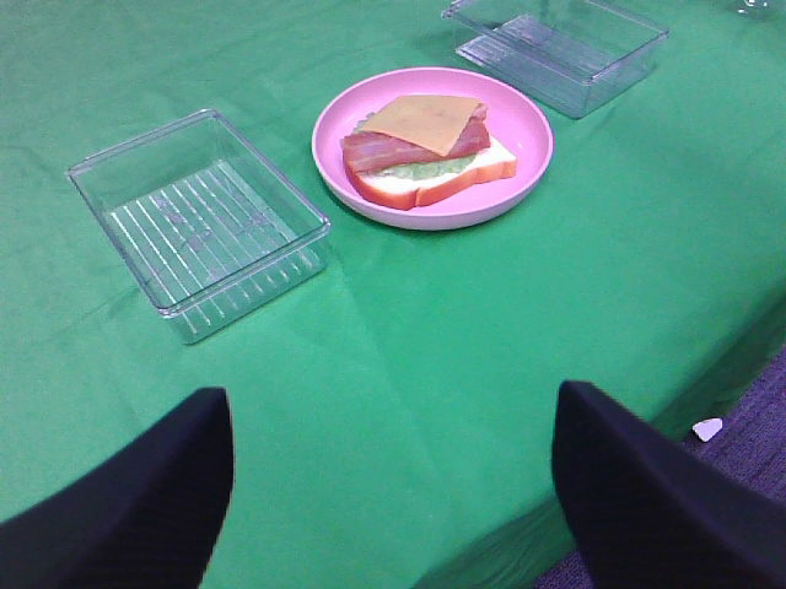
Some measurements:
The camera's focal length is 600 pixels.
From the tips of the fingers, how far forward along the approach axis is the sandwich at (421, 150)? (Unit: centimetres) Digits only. 41.6
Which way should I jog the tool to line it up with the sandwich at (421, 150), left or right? right
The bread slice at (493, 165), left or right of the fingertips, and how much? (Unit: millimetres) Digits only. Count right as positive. +94
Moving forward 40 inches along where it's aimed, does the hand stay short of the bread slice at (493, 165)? No
